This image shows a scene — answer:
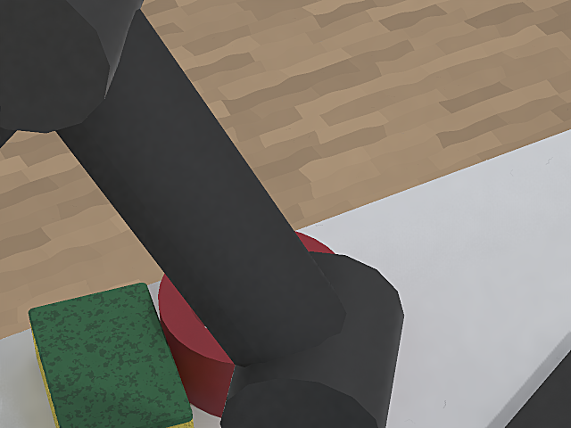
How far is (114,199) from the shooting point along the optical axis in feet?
2.08

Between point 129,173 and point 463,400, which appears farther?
point 463,400

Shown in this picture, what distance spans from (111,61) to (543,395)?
42.5 cm

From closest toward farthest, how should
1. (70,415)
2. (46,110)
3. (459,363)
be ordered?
1. (46,110)
2. (70,415)
3. (459,363)

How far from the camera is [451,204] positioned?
1063 mm

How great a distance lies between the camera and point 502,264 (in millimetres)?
1022

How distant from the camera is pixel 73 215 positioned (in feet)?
7.13

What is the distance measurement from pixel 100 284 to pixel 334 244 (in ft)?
3.52

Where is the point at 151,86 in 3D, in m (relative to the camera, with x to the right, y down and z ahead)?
(-0.049, -0.046, 0.606)

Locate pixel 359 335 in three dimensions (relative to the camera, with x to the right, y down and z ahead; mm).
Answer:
(31, 50, 687)

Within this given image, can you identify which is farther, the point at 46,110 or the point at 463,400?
the point at 463,400

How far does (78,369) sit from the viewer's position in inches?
35.99

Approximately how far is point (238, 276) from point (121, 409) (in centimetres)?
26.5

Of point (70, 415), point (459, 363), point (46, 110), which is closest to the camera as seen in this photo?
point (46, 110)

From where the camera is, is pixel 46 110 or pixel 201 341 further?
pixel 201 341

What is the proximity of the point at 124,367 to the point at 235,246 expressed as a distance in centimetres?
28.9

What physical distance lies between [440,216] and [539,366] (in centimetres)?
13.7

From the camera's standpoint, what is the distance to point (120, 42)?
584 mm

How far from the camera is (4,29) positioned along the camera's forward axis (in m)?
0.57

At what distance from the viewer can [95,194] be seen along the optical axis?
7.220 feet

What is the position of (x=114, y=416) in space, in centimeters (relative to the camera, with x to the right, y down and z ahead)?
(-9.1, 10.8, 88.9)

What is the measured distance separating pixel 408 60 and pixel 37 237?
0.61m

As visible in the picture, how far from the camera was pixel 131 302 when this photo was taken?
0.95m
